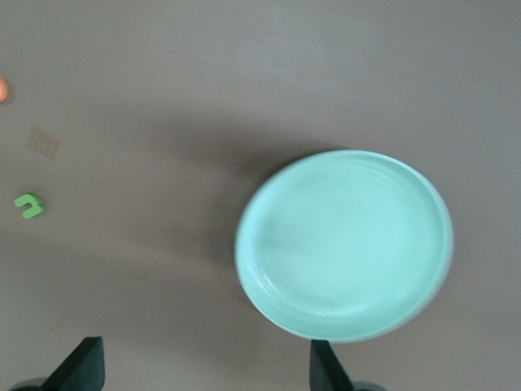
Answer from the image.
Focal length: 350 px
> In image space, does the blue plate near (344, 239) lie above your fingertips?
Yes
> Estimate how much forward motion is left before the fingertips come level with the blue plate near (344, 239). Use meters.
0.185 meters
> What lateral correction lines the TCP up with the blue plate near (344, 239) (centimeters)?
Right: 12.3 centimeters
